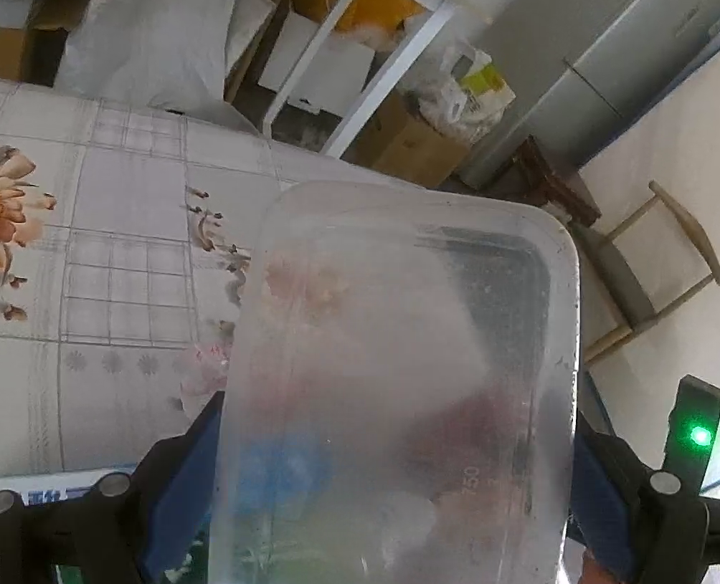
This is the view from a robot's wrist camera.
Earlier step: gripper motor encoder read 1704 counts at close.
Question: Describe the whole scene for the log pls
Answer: A translucent plastic container fills the middle of the view, between two dark gripper fingers, over a table with a flower-and-check patterned cover. Behind the table are cardboard boxes, plastic bags and a white metal frame. A wooden chair stands to the right, and a green light glows near the right finger.

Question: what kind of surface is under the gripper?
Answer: Table with a floral, checked cover

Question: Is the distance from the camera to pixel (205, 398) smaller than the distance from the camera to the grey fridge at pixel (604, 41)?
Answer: Yes.

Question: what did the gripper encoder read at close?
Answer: It read 1704 counts.

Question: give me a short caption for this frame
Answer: Gripper holding a clear plastic container

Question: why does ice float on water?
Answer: Ice is less dense than liquid water because its molecules spread out into an open crystal structure when it freezes.

